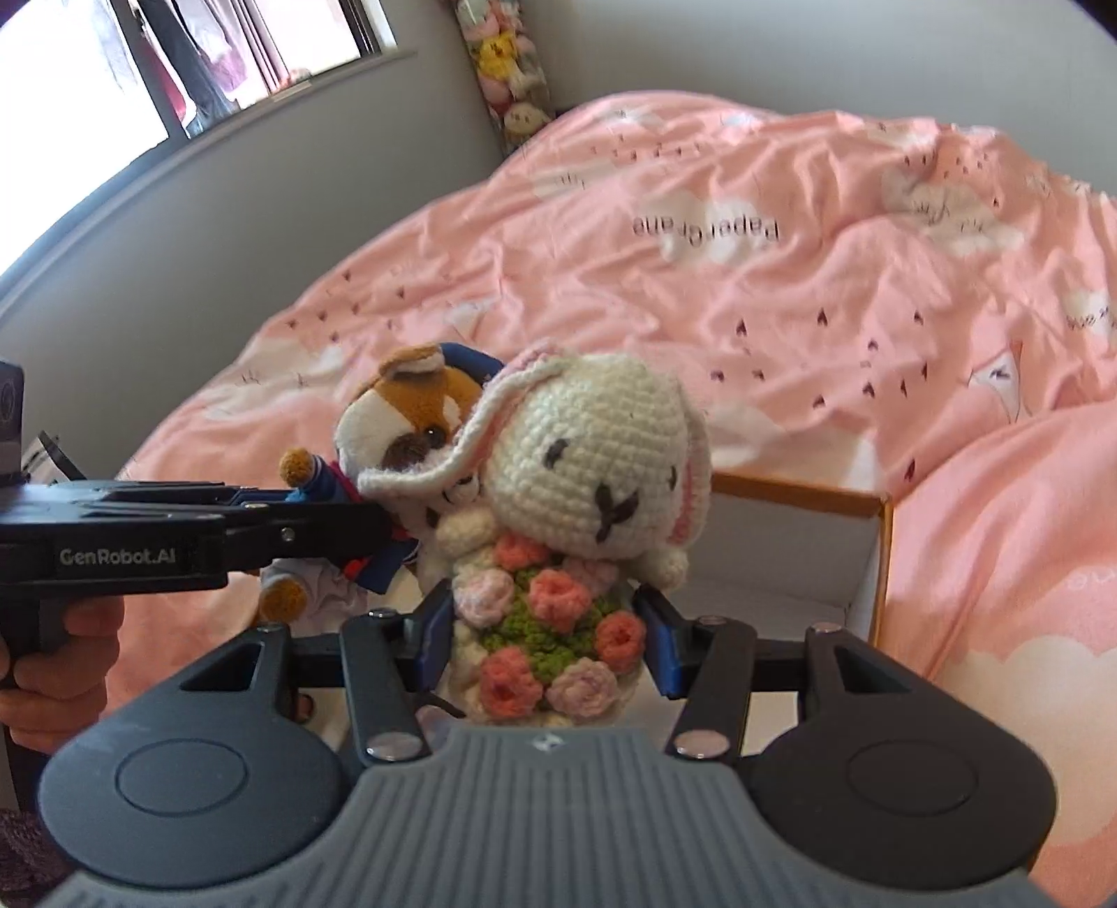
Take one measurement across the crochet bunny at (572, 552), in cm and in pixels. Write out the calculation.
Actual size ≈ 8.7 cm
Endpoints: (498, 375), (631, 691)
Size in pixels = √((631 − 498)² + (691 − 375)²) = 343 px
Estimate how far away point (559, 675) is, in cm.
11.6
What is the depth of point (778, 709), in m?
0.242
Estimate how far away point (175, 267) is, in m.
1.106
